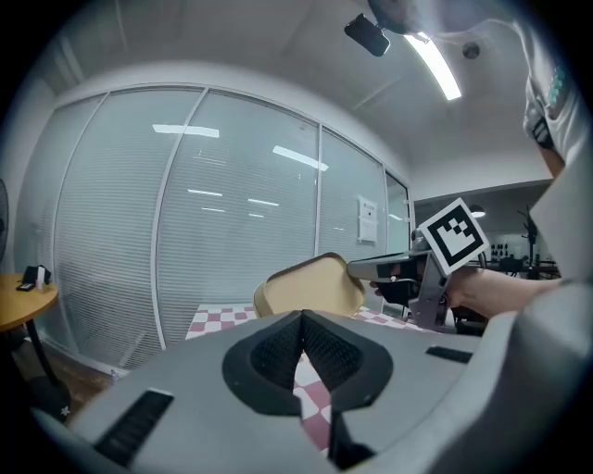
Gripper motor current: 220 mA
**Find the real distance, not the image one, between the spot at pixel (365, 142) and the container @ (309, 285). In mm, please. A rough figure will do. Answer in JSON.**
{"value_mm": 2086}

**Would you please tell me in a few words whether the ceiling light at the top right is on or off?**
It is switched on.

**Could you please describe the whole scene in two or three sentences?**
This is a wide, fisheye view of an indoor room with glass partition walls and bright ceiling lights. In front of the gripper there is a beige container on a checked surface, and a person's hand on the right holds a device with a black-and-white square marker. A wooden-topped table stands at the left edge.

**Measure how much further back the spot at pixel (365, 142) is relative to the spot at pixel (232, 186). In mm, please. A rough figure will do. Answer in JSON.**
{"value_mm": 703}

**In terms of depth, which comes first from the camera: the spot at pixel (247, 183) or the spot at pixel (373, 305)? Answer in JSON.**
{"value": "spot at pixel (247, 183)"}

**Depth estimate for the container @ (309, 285), please. In mm, please. A rough figure will do. Answer in JSON.**
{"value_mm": 188}

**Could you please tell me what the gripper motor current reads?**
220 mA

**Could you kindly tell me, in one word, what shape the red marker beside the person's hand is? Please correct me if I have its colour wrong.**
Black-and-white

